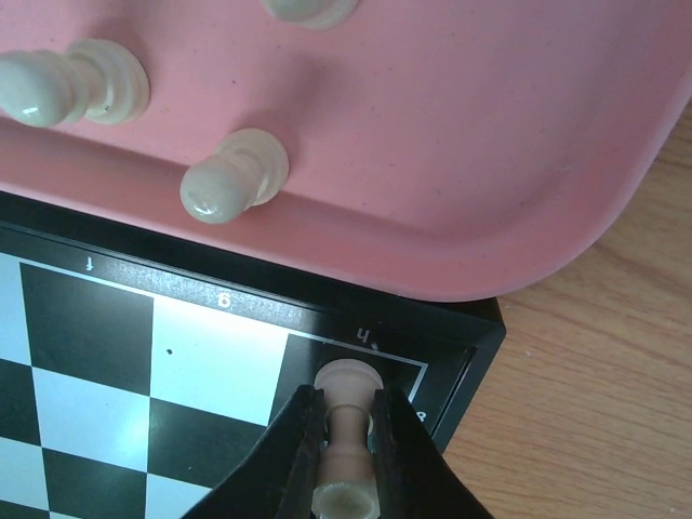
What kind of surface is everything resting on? Everything is resting on a surface with a light brown wood grain.
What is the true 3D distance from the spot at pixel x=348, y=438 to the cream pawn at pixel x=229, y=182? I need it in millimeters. 55 millimetres.
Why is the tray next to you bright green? It isn't green; the tray is pink.
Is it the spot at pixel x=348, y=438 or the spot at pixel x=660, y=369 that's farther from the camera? The spot at pixel x=660, y=369.
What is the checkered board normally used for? It is normally used for playing board games such as chess.
